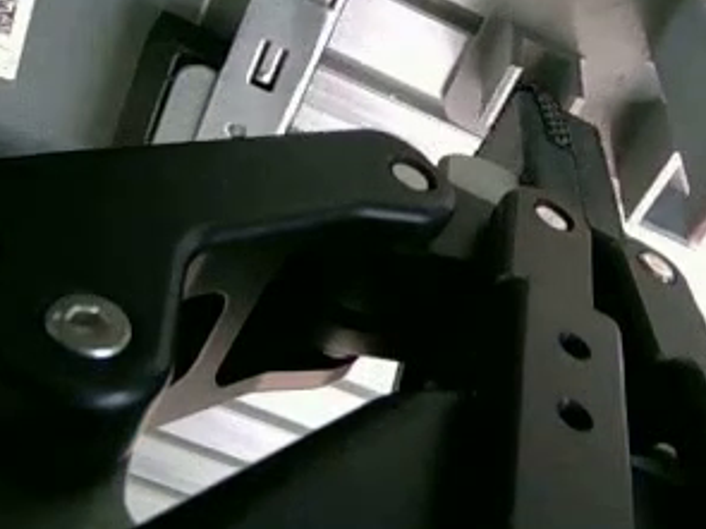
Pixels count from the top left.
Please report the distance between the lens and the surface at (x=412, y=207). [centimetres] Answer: 11.2
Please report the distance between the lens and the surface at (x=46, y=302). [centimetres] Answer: 8.0
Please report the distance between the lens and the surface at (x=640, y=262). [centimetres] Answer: 12.7
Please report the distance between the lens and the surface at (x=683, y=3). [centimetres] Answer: 33.9
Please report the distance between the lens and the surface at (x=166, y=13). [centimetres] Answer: 21.2
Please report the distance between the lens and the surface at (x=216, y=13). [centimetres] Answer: 21.0
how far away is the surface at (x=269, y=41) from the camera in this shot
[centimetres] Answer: 19.9
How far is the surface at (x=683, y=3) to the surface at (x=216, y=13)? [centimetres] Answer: 20.5
